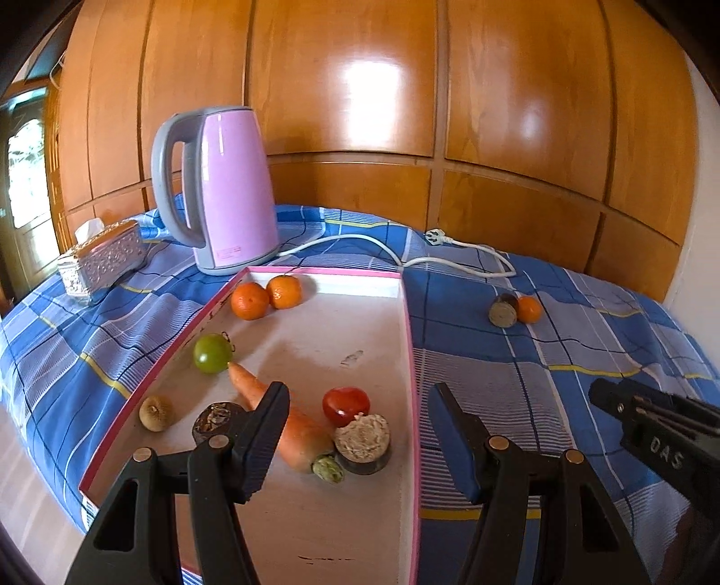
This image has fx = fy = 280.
Depth-wise, which is further back, the surface at (577, 286) or the surface at (355, 395)? Tell me briefly.
=> Looks like the surface at (577, 286).
Along the viewing direction, how far away is the surface at (562, 256) (cm)? No need to be exact. Tell me briefly.
=> Roughly 47 centimeters.
I need to know which is nearer the camera, the surface at (562, 155) or the surface at (279, 357). Tell me briefly.
=> The surface at (279, 357) is the nearer one.
Estimate the distance that separates the surface at (562, 256) and the surface at (279, 357). Measure in cm. No need to be exact. Tell me briefly.
=> About 58 centimeters.
distance from camera to the surface at (393, 121) (cm)? No need to be exact. Tell me briefly.
=> 41 centimeters.
Tell me the distance from the viewpoint to the surface at (528, 107). Measure in cm. No need to be exact. Tell me briefly.
=> About 33 centimeters from the camera.
